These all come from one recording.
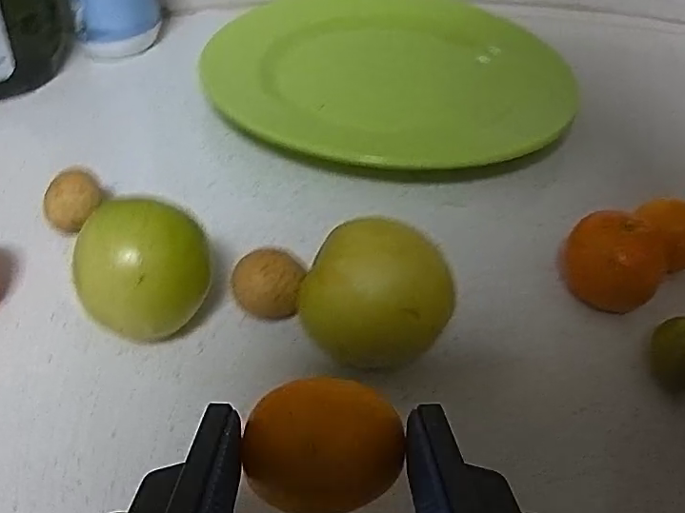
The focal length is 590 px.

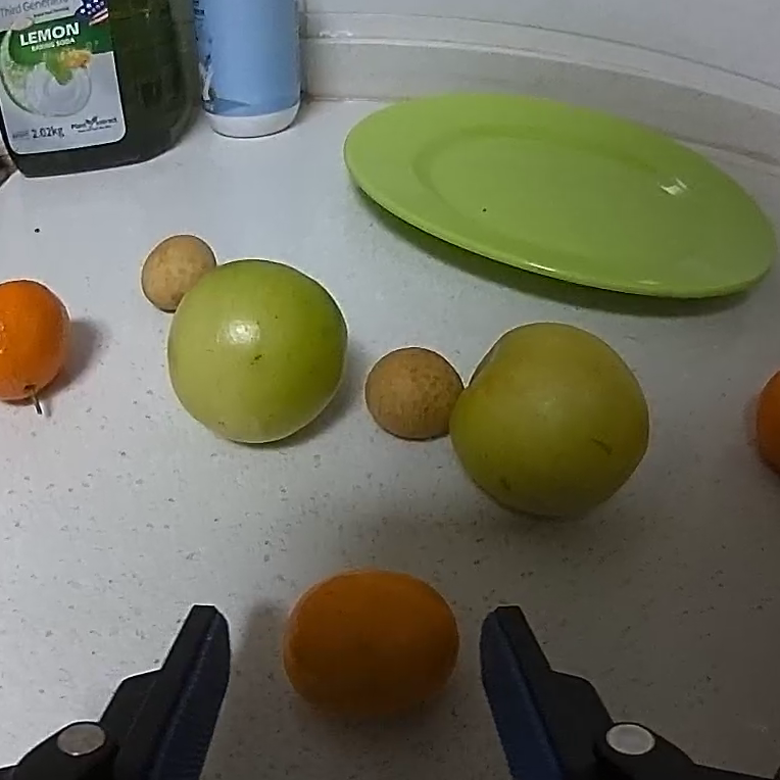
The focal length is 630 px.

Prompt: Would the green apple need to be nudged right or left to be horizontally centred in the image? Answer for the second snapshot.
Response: left

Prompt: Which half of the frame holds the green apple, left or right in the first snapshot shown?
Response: left

